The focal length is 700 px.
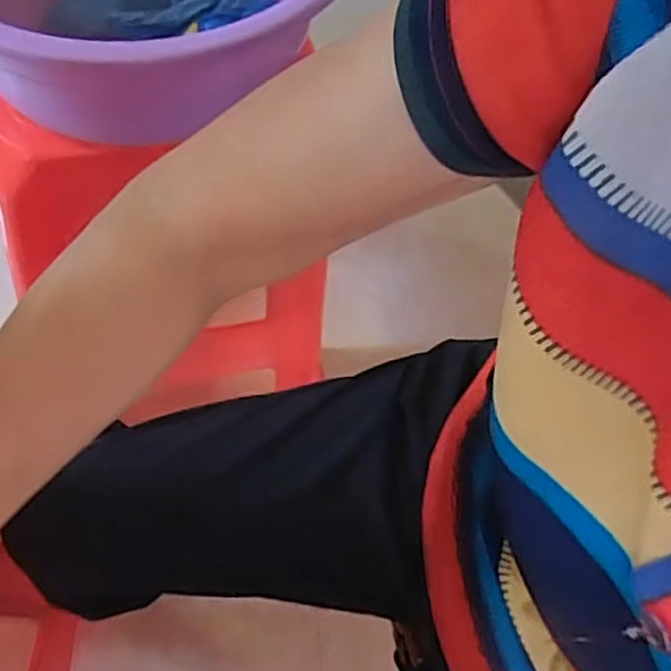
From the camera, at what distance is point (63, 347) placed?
0.258 metres

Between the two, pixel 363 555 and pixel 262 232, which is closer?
pixel 262 232

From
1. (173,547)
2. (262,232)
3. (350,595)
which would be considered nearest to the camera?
(262,232)

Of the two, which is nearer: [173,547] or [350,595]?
[173,547]

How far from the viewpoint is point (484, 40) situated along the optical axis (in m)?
0.203

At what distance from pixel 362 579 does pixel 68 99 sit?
1.238 feet

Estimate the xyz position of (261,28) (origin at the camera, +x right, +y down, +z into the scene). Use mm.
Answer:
(-45, -180, 396)

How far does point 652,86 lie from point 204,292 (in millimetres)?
172

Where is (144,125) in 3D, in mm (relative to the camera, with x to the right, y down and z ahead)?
(-134, -147, 463)

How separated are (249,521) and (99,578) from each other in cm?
10.1

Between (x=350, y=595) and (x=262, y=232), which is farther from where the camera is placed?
(x=350, y=595)

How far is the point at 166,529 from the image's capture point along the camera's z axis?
42.6 cm

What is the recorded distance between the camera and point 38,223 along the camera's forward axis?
21.22 inches

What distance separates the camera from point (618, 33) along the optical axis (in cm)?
18.7

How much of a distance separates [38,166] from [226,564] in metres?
0.321

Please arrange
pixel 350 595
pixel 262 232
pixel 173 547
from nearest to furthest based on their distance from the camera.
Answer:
pixel 262 232 → pixel 173 547 → pixel 350 595

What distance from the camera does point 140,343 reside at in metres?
0.279

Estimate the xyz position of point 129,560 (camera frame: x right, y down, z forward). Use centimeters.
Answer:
(-13.0, 14.0, 42.6)

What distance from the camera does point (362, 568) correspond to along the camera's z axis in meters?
0.474

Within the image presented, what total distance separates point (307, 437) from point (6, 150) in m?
0.318

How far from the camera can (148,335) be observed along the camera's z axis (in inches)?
11.05

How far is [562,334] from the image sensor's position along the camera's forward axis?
10.12 inches

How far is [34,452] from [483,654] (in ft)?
0.851
